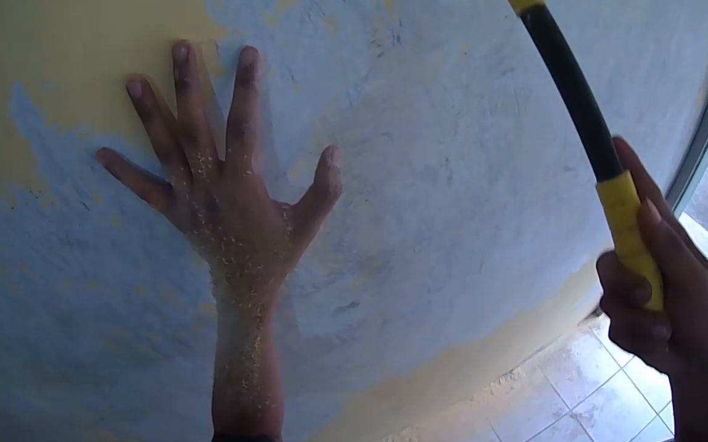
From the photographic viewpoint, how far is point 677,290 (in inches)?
5.88

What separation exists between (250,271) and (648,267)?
25.4 cm

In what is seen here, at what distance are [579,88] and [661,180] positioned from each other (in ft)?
2.717

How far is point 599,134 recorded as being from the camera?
0.565ft

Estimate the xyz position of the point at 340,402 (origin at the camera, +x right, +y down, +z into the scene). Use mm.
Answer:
(-35, 384, 727)

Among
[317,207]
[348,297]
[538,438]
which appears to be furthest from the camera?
[538,438]

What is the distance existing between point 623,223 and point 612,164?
3.4 cm

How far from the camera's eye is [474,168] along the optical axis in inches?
14.16

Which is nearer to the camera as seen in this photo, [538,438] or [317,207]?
[317,207]

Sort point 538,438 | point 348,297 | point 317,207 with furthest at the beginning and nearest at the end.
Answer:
point 538,438 → point 348,297 → point 317,207

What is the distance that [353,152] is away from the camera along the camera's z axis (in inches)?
11.30

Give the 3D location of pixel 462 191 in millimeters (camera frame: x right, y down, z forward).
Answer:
(112, -29, 377)

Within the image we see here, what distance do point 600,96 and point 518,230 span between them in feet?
0.711

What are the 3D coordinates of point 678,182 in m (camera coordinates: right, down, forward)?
(0.922, -0.071, 0.775)

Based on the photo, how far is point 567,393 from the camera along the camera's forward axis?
4.162 ft

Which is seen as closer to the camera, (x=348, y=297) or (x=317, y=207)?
(x=317, y=207)

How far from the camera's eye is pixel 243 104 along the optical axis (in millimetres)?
205

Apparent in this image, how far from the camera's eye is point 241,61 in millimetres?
200

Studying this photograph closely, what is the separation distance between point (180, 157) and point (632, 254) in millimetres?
275

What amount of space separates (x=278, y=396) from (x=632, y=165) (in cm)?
37.2

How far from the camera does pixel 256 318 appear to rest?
0.274m

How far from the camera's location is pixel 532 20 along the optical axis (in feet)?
0.566
